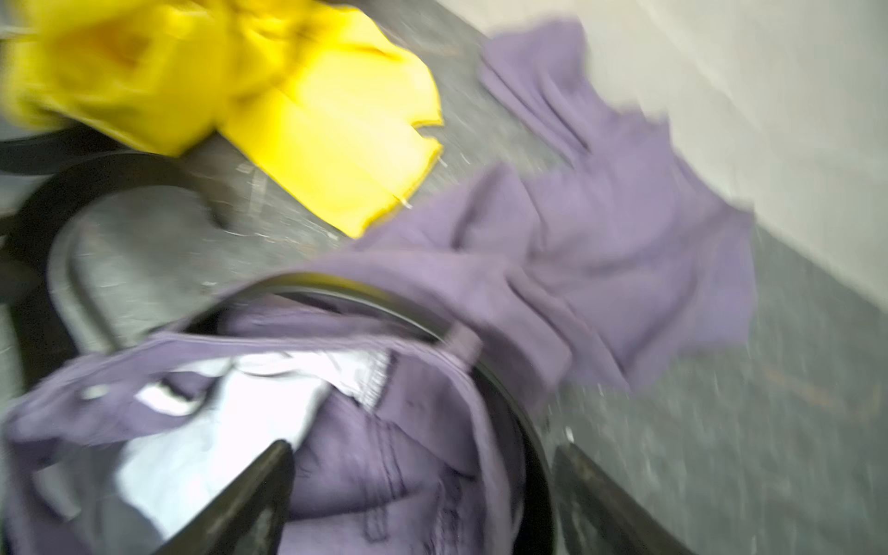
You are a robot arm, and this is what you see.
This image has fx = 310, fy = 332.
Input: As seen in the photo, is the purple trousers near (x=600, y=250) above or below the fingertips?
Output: above
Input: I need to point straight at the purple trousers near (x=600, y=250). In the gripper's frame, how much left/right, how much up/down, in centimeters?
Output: right 16.6 centimeters, then down 2.5 centimeters
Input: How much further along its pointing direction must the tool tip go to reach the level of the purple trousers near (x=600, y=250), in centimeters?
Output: 22.1 centimeters
